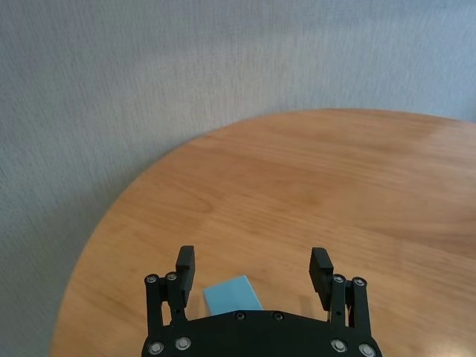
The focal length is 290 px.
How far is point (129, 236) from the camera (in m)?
0.27
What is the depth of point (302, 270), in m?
0.23
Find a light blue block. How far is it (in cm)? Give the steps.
Location: (232, 295)
Edge pixels: (208, 307), (253, 292)
Span in pixels = √((253 − 208)² + (307 − 292)²) = 47 px
Actual span ≈ 2.9 cm
Depth = focal length × actual span ÷ span in pixels = 290 × 2.9 ÷ 47 = 17.9 cm
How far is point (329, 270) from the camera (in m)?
0.15
